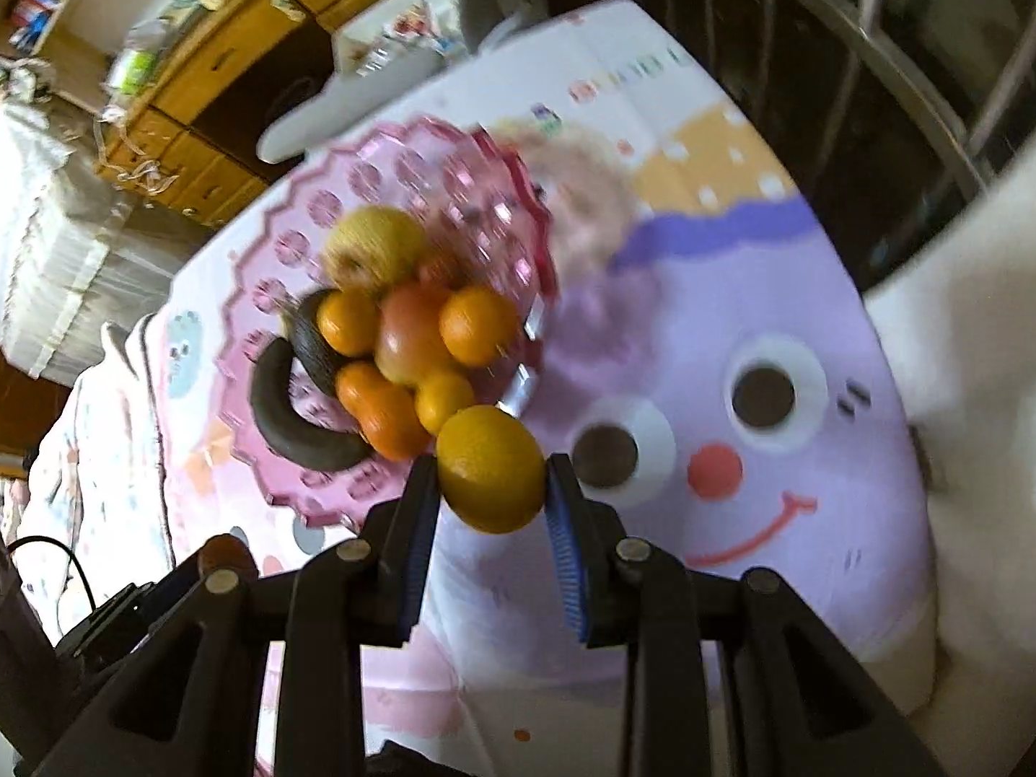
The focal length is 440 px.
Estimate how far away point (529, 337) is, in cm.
21.1
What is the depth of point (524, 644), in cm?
24.2
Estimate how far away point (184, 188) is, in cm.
111.6
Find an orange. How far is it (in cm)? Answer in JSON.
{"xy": [490, 468], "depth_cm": 11.1}
